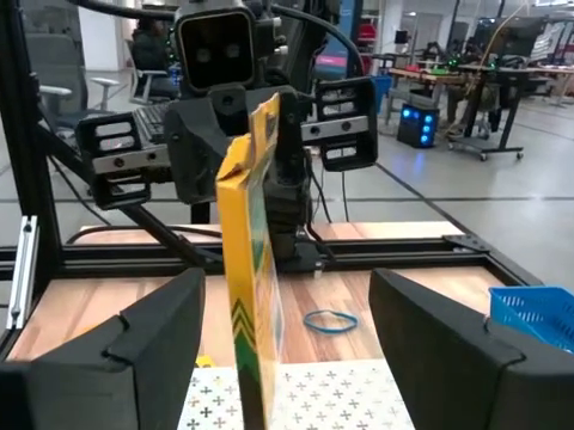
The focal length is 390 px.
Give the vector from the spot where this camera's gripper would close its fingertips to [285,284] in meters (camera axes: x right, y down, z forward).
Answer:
(-0.005, 0.091, 0.505)

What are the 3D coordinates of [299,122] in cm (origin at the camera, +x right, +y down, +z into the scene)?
(0.7, -5.4, 23.0)

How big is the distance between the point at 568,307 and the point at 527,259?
2426 millimetres

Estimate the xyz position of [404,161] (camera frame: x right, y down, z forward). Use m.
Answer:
(1.295, -0.592, 4.469)

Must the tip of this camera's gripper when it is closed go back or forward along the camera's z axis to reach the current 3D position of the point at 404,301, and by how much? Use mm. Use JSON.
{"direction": "back", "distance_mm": 22}

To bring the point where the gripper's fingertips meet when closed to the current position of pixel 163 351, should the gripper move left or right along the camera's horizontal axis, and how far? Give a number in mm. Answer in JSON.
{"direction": "left", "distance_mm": 23}

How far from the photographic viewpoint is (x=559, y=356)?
2.53 inches

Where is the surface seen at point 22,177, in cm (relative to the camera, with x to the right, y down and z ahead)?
(-35.7, -5.1, 49.1)

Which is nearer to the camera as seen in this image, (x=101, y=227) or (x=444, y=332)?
(x=444, y=332)

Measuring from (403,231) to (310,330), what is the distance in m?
0.378

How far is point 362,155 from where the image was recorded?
26.6cm

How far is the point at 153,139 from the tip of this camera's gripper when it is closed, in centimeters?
16.6

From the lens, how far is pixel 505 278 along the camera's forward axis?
0.680m

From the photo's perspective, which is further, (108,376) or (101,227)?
(101,227)

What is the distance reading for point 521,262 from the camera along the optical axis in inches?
104.38

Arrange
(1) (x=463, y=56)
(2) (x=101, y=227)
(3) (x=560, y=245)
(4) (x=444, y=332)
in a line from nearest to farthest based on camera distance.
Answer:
(4) (x=444, y=332) < (2) (x=101, y=227) < (3) (x=560, y=245) < (1) (x=463, y=56)

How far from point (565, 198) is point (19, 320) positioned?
14.467 feet

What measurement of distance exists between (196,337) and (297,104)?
0.165 metres

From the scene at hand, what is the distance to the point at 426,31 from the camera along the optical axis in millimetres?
5314

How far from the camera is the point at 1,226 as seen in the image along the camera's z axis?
2.424 m

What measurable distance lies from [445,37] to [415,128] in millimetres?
1274

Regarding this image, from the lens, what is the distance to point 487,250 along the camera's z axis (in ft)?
2.443

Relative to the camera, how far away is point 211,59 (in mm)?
238

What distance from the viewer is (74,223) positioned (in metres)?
2.516

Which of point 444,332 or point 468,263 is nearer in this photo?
point 444,332

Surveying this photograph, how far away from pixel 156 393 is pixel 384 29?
6022 millimetres

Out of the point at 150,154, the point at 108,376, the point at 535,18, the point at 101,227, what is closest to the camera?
the point at 108,376
